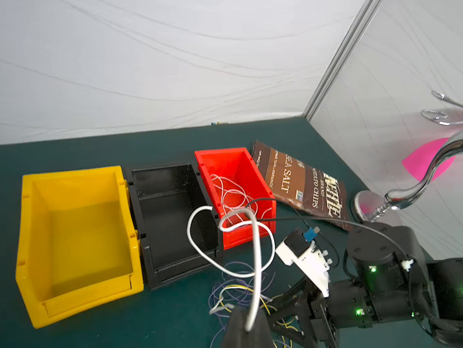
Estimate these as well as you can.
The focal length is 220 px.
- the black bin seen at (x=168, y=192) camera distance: 17.6 in.
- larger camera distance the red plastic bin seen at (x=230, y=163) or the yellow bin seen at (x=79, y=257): The red plastic bin.
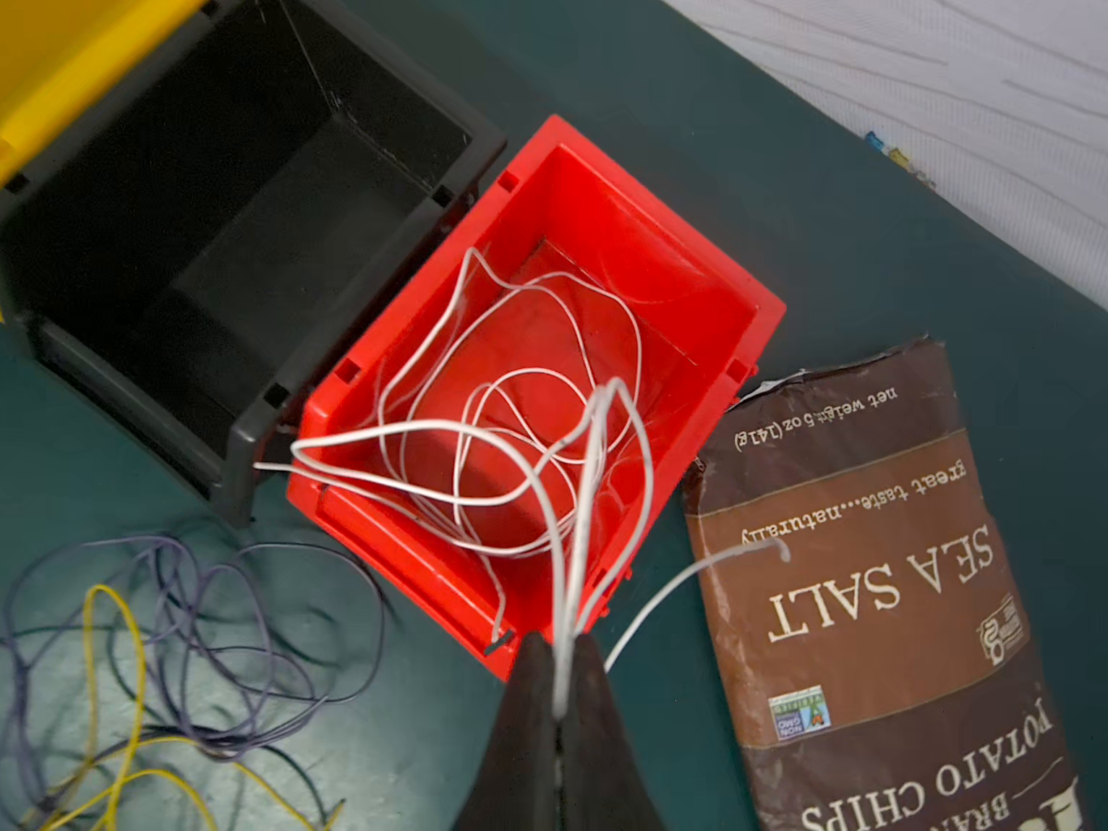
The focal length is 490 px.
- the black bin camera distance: 9.4 in.
